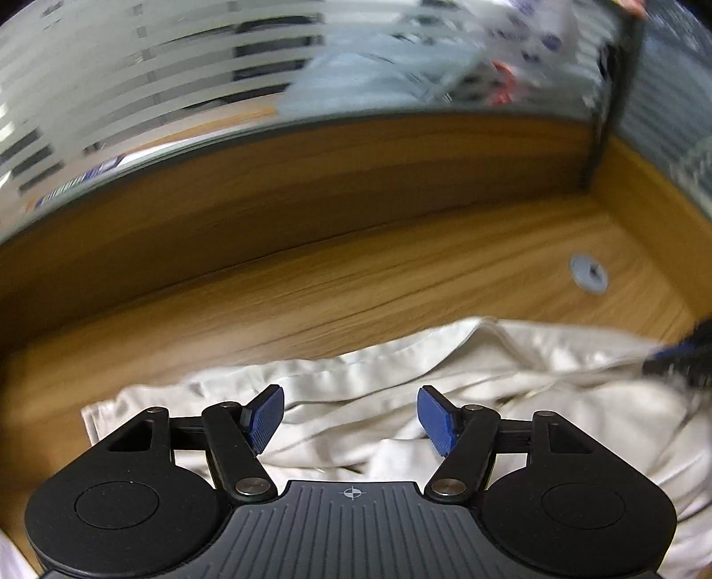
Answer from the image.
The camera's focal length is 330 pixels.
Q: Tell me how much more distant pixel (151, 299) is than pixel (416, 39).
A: 2.3 in.
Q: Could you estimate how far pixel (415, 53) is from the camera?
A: 9.3 in.
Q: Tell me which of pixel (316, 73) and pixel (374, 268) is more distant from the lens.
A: Pixel (374, 268).
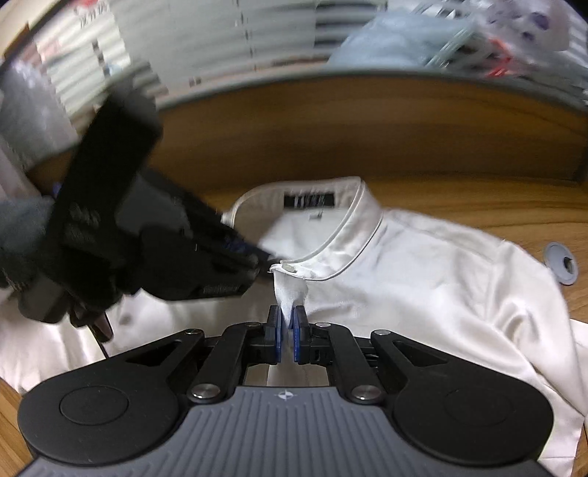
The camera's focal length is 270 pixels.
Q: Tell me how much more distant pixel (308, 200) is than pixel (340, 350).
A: 8.6 in.
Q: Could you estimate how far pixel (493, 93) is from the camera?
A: 8.3 in.
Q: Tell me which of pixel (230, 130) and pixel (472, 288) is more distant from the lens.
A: Pixel (230, 130).
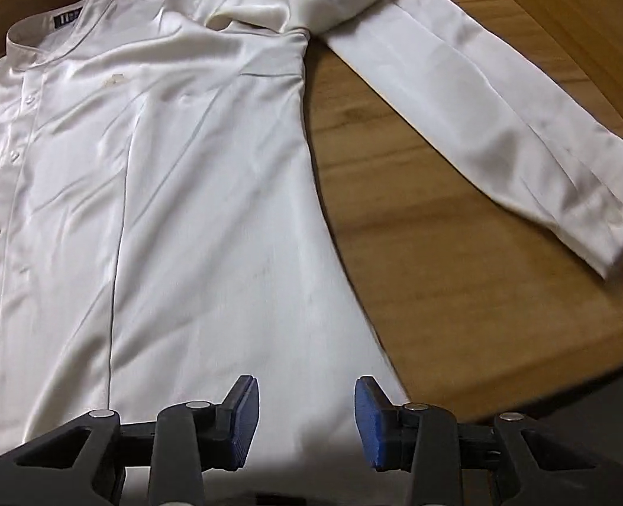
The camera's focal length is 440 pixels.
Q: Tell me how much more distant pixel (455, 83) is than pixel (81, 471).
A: 8.5 in.
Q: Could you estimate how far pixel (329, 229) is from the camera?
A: 9.7 in.
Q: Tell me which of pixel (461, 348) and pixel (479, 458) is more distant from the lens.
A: Pixel (461, 348).
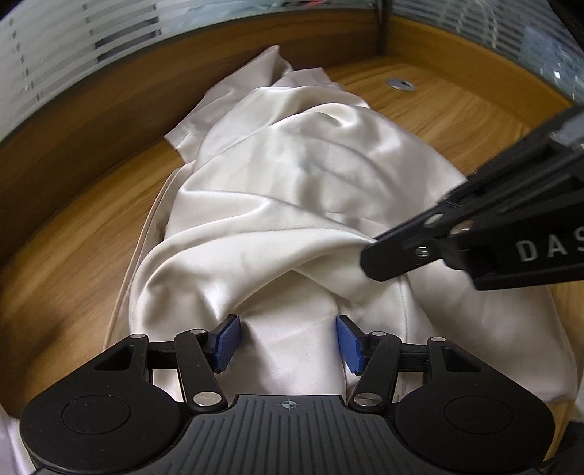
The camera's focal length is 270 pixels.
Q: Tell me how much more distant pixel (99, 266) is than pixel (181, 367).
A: 5.9 in.
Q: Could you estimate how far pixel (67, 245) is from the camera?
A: 9.4 in.
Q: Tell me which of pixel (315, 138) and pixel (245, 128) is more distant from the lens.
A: Pixel (245, 128).
